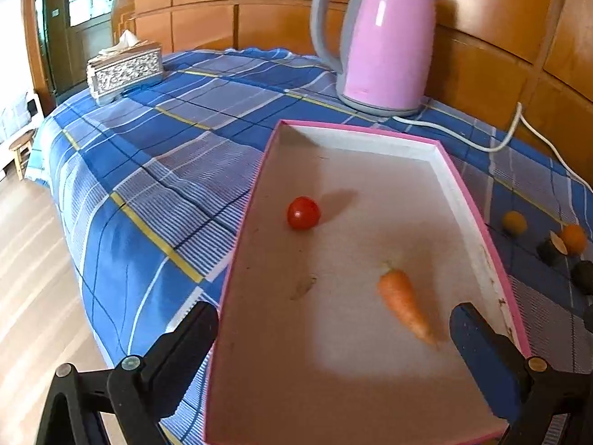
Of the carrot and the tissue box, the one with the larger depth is the tissue box.
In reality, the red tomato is 24 mm wide.
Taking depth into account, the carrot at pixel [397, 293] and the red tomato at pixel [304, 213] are 87 mm apart.
